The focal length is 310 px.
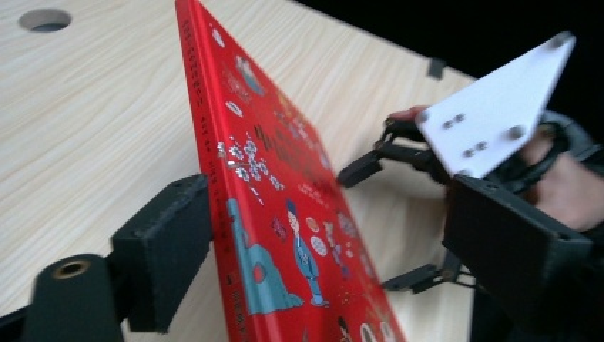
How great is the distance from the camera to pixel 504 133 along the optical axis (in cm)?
16.6

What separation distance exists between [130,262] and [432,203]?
0.289 m

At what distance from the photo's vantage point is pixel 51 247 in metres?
0.215

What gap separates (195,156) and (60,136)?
0.116m

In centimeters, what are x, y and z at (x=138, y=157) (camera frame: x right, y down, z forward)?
(-14.3, -1.2, 27.0)

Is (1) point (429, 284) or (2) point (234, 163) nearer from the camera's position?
(2) point (234, 163)

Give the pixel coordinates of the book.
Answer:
[285,207]

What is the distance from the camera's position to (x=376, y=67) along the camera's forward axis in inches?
16.38

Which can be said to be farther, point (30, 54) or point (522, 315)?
point (30, 54)

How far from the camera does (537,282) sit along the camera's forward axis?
6.4 centimetres

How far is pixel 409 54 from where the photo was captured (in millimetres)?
450

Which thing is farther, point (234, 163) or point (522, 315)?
point (234, 163)

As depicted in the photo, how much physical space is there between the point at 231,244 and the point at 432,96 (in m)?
0.386

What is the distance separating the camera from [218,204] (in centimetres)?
9.5

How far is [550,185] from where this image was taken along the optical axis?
0.666ft

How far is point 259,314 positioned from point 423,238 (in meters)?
0.234

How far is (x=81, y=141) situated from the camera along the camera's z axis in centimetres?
26.9

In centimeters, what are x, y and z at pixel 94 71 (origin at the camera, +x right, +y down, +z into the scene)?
(-21.6, -10.3, 31.9)
